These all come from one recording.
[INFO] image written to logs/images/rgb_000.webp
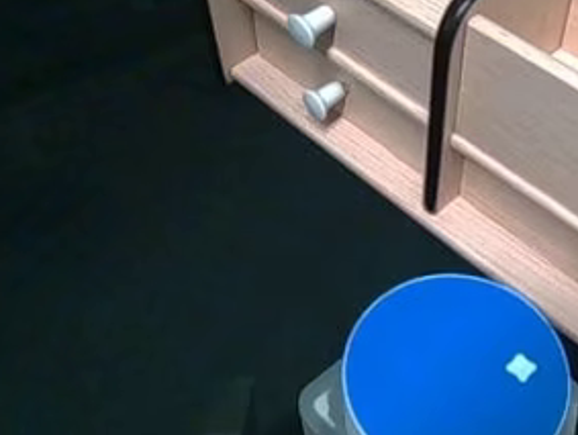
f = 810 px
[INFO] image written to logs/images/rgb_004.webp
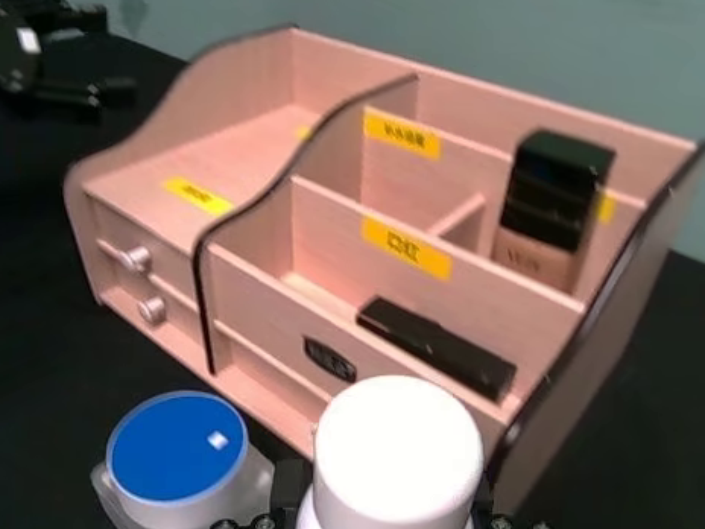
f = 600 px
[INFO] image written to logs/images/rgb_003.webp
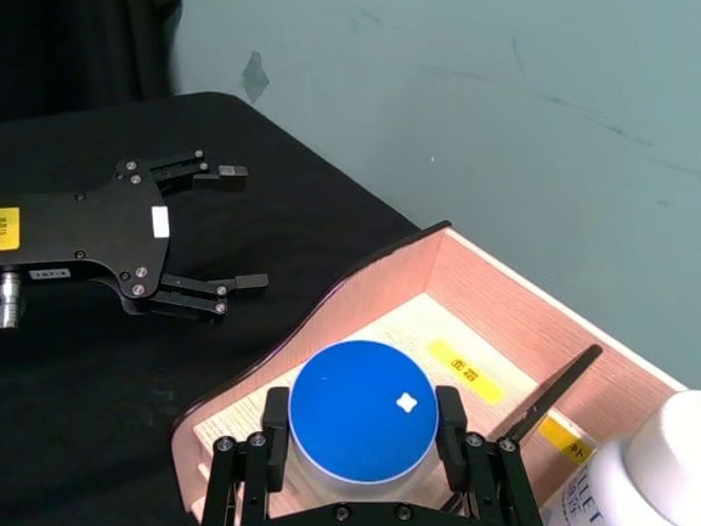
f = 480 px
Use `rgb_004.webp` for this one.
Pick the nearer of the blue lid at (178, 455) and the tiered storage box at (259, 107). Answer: The blue lid
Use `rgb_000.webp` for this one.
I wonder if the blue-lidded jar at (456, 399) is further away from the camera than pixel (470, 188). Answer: No
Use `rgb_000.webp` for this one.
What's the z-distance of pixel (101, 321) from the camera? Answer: 27.1cm
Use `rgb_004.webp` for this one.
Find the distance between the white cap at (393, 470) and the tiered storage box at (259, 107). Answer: 35.0cm
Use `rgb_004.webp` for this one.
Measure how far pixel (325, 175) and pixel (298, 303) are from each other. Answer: 10.3cm
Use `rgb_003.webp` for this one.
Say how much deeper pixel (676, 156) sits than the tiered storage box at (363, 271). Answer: 7.4cm
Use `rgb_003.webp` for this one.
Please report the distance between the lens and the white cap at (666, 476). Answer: 13.9cm
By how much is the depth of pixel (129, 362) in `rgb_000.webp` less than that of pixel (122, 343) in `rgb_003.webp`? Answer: 10.0cm
